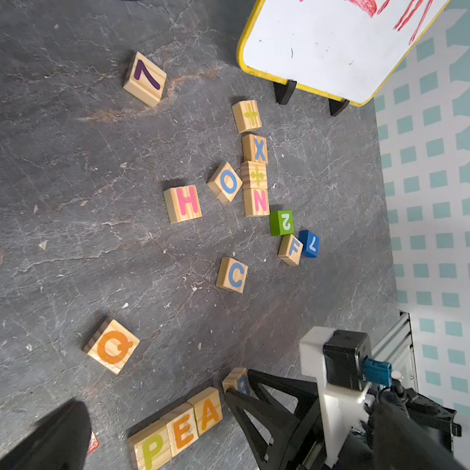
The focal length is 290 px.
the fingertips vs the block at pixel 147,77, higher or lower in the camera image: Lower.
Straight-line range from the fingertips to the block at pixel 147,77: 26.6 cm.
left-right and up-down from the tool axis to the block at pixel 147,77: Left 7.1 cm; up 10.2 cm.
